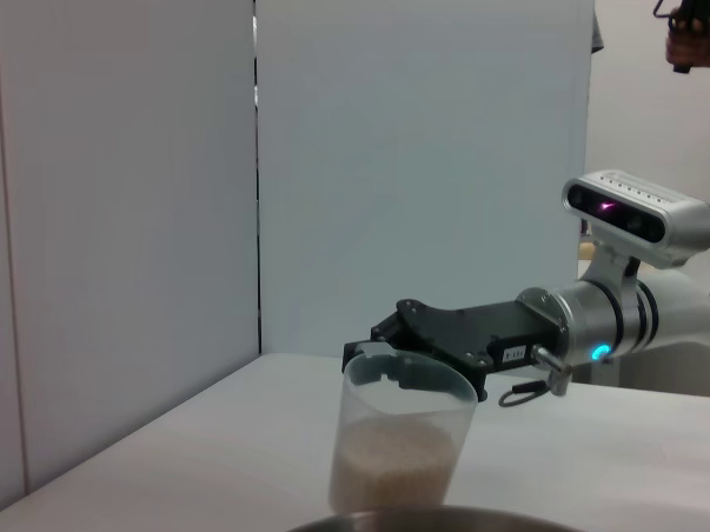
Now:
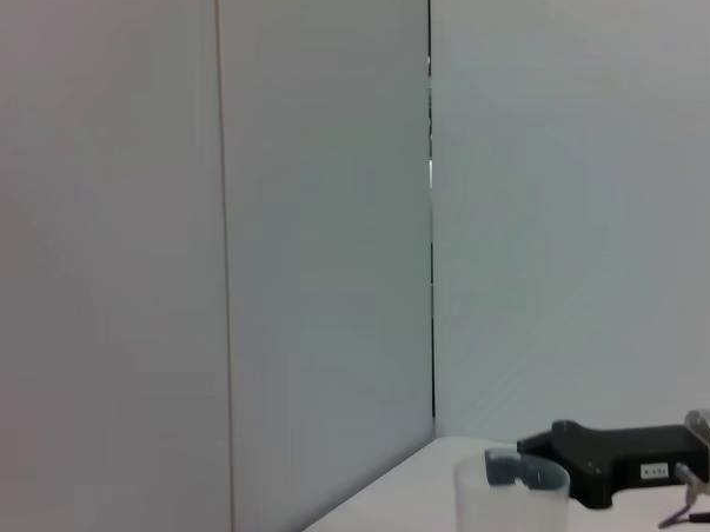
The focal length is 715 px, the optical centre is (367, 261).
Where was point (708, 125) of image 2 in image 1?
[523, 44]
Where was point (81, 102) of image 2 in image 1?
out of view
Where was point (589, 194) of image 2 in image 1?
[412, 110]
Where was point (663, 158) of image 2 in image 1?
[481, 75]
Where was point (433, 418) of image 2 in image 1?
[259, 338]
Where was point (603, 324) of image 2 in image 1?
[422, 239]
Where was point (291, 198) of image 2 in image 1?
[86, 91]
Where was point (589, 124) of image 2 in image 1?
[413, 37]
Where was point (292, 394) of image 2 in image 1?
[92, 307]
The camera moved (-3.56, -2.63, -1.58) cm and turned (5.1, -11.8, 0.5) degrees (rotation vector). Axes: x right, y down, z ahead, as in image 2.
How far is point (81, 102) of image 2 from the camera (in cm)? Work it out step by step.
In image 1: out of view, so can't triangulate
Estimated depth ~ 47.2 cm
